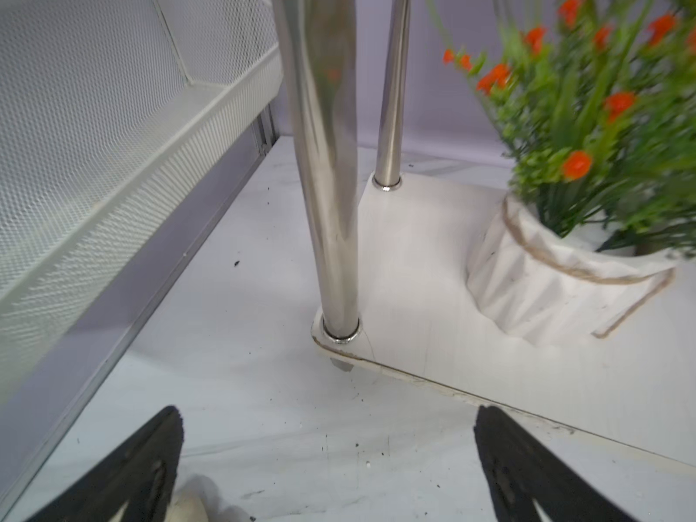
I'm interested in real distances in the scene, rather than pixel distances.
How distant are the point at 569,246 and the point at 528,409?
9.7cm

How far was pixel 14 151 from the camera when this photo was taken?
0.598 feet

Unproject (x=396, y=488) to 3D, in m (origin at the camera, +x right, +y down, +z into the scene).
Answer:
(0.034, 0.154, 0.215)

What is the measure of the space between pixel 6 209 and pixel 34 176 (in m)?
0.027

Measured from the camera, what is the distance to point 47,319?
118 mm

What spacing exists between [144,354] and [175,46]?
0.283 m

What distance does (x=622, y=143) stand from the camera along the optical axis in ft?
0.396

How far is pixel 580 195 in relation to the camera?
0.463 ft

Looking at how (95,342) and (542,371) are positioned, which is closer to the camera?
(542,371)

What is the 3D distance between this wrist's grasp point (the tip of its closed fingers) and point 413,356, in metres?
0.120

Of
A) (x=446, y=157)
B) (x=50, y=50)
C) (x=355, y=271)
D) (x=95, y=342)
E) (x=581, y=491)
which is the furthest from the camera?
(x=446, y=157)

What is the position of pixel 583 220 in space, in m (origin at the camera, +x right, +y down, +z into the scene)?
(0.118, -0.019, 0.151)

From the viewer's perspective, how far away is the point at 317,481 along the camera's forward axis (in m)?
0.217

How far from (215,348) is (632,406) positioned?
314mm

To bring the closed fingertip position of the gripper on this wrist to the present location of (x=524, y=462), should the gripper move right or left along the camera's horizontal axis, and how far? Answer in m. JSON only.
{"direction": "right", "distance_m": 0.050}

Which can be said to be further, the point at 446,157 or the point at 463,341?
the point at 446,157

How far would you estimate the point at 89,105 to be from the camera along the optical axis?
0.219m

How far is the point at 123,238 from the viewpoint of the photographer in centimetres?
14.4

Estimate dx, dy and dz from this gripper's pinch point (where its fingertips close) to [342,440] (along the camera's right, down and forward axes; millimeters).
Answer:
(-1, 83, 137)

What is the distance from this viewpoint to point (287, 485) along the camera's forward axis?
0.707ft

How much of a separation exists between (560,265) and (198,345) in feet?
0.966

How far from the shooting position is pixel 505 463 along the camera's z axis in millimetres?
87

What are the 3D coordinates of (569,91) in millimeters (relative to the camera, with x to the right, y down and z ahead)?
(84, -60, 113)

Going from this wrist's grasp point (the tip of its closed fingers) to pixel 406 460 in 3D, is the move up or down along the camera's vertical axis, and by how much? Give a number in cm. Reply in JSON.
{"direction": "down", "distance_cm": 9.2}

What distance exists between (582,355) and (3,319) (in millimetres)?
305

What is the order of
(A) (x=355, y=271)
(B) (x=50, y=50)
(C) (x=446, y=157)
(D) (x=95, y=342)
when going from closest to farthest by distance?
1. (A) (x=355, y=271)
2. (B) (x=50, y=50)
3. (D) (x=95, y=342)
4. (C) (x=446, y=157)

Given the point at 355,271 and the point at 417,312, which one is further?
the point at 417,312
